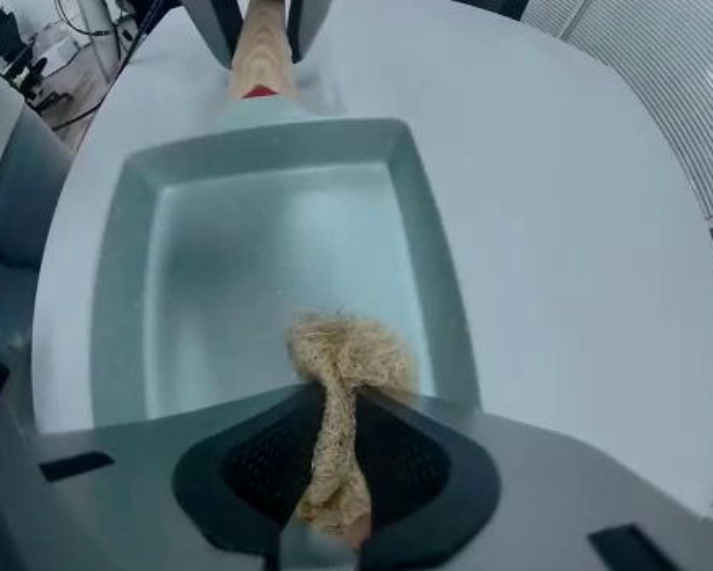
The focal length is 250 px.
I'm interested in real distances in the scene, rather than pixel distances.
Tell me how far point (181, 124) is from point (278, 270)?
14.8cm

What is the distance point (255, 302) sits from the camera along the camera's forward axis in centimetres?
11.8

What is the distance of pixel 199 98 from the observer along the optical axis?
0.484ft

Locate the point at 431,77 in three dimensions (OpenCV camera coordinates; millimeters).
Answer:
(69, -184, 174)

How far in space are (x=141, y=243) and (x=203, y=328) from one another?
0.063 metres

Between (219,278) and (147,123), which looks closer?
(219,278)

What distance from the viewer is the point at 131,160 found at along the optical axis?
0.097 metres

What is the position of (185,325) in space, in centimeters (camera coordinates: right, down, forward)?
(-8.8, 2.2, 11.1)

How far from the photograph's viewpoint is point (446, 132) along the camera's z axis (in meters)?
0.159

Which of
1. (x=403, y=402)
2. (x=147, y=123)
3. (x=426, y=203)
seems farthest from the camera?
(x=147, y=123)

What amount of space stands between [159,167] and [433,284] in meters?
0.164

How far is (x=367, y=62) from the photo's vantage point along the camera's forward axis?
17.1 cm

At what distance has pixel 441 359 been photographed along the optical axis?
0.109 m

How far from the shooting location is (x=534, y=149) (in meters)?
0.166

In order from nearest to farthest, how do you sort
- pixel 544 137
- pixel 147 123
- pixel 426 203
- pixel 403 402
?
pixel 403 402
pixel 426 203
pixel 147 123
pixel 544 137

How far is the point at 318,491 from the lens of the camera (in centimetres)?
9.1

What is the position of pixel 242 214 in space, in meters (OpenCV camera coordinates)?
(-0.065, -0.040, 0.128)

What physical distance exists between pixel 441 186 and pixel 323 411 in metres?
0.146

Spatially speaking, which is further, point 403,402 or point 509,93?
point 509,93

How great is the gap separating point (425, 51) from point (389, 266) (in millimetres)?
237

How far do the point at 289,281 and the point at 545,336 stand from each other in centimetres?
15.4

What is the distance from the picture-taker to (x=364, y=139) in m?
0.125

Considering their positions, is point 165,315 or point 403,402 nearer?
point 403,402
